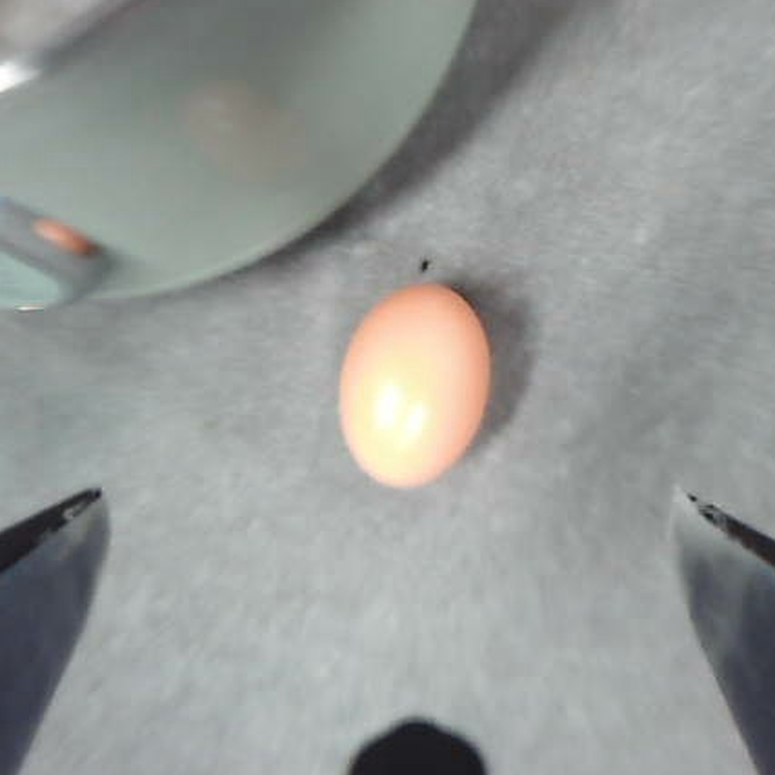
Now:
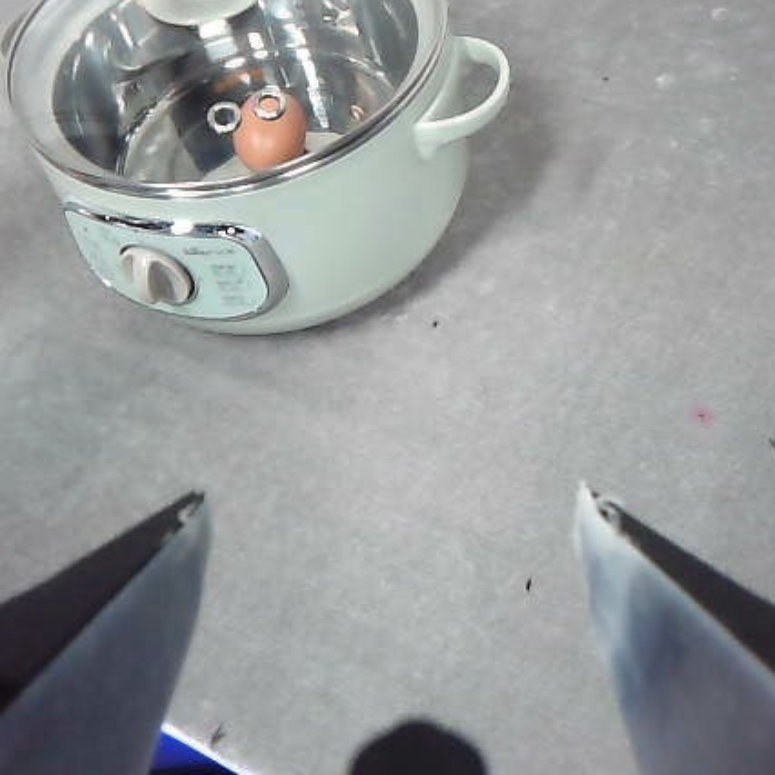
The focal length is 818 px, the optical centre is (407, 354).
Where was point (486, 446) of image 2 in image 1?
[505, 526]
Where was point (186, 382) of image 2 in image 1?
[10, 366]
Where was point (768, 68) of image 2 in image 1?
out of view
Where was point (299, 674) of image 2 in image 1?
out of view
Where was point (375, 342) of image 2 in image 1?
[317, 302]
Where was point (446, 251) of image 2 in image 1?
[450, 108]
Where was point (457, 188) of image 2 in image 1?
out of view
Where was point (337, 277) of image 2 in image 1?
[206, 232]
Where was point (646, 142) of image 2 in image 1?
out of view
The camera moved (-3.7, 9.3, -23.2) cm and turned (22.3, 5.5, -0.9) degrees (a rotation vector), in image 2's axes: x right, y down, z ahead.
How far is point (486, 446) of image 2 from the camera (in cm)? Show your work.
Same point in image 1: (505, 526)
Lens distortion: small
With the camera's turn undone = (505, 526) rotated by (-22.3, -5.5, 0.9) degrees = (430, 908)
Shift in y = 908 - 446 = 462 px
Pixels from centre = 908 - 354 = 554 px
Depth = (focal length × move down - pixels from centre × move ahead) / shift = (818 × 9.3 - 554 × (-23.2)) / 462 = (7607.4 - (-12852.8)) / 462 = 20460.2 / 462 = 44.3 cm
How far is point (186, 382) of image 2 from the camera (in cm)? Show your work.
Same point in image 1: (10, 366)
Lens distortion: small
With the camera's turn undone = (10, 366) rotated by (-22.3, -5.5, 0.9) degrees = (-137, 706)
Shift in y = 706 - 382 = 324 px
Pixels from centre = 706 - 354 = 352 px
Depth = (focal length × move down - pixels from centre × move ahead) / shift = (818 × 9.3 - 352 × (-23.2)) / 324 = (7607.4 - (-8166.4)) / 324 = 15773.8 / 324 = 48.7 cm
